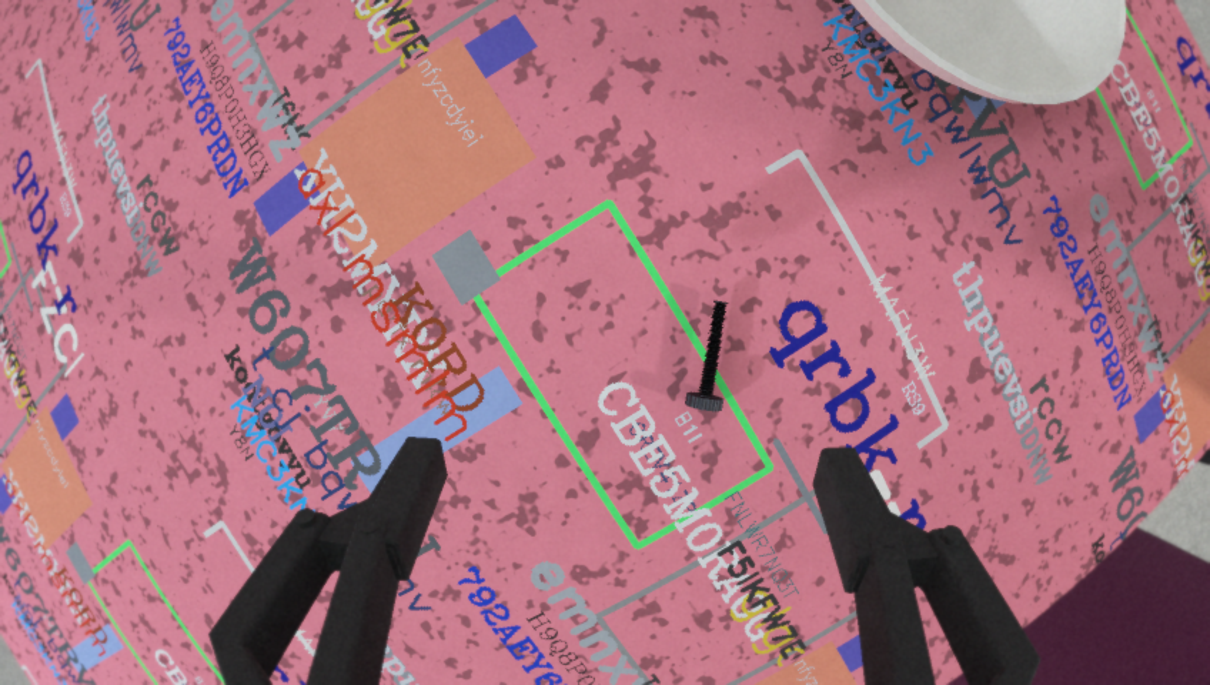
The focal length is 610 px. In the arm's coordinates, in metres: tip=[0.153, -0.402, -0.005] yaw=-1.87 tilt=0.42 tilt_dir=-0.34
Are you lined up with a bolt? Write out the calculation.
Bolt: pixel (709, 366)
Spot straight below the gripper: (628, 416)
Error right in the image ≈ 0.024 m
Error up in the image ≈ 0.018 m
Image right, in the arm's axes = (cos(yaw), sin(yaw)) = (cos(-1.87), sin(-1.87)) = (-0.295, -0.956)
Image up, in the arm's axes = (-sin(yaw), cos(yaw)) = (0.956, -0.295)
Move = error right × image right + error up × image up = 0.024 × (-0.295, -0.956) + 0.018 × (0.956, -0.295) = (0.010, -0.028) m
Target = tip + move = (0.153, -0.402) + (0.010, -0.028) = (0.163, -0.430) m
Distance to move = √(0.010² + (-0.028)²) = 0.030 m
Lined up (within 0.02 m)? 0.030 ≥ 0.02, so no
